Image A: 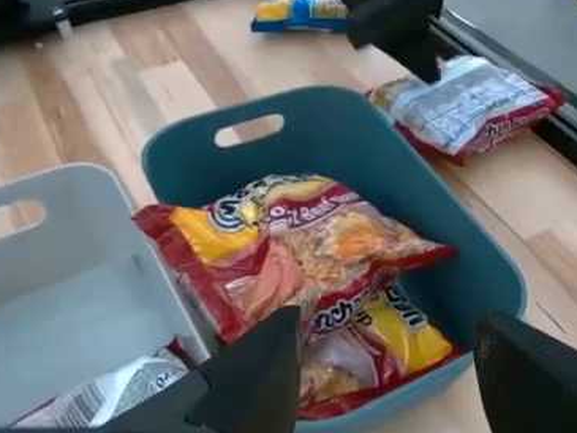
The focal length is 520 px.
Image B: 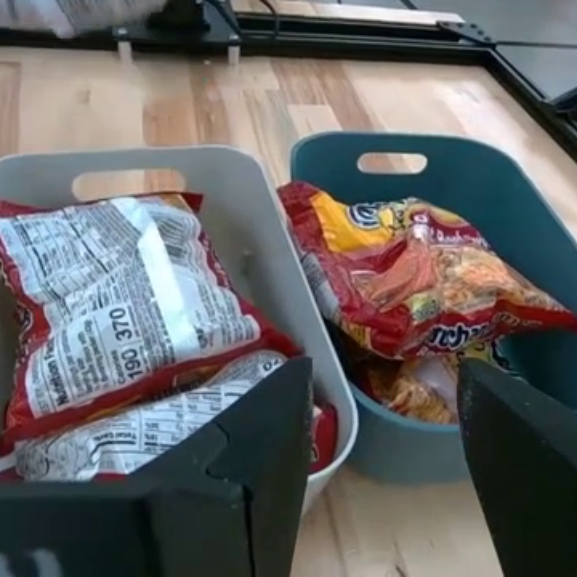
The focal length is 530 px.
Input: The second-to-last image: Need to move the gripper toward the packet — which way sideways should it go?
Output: right
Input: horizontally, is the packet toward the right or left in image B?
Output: right
